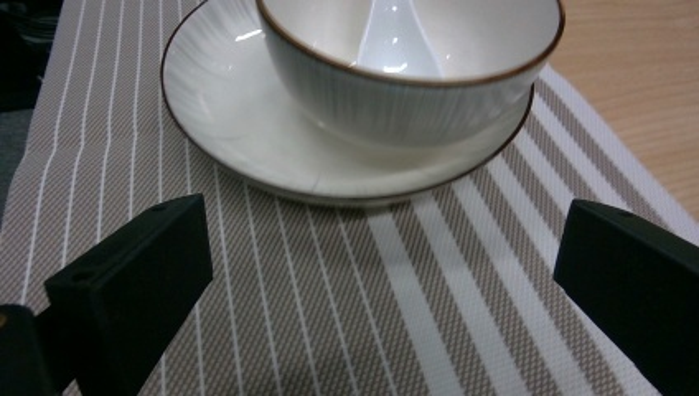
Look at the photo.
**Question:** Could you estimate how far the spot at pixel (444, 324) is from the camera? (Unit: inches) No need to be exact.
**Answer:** approximately 5 in

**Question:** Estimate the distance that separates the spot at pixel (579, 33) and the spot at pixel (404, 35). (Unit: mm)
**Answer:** approximately 163 mm

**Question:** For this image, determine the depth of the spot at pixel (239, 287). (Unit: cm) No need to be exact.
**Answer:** approximately 14 cm

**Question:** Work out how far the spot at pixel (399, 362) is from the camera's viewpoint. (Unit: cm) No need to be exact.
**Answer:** approximately 13 cm

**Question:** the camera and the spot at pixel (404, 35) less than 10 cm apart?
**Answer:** nope

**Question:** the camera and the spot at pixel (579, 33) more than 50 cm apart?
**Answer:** nope

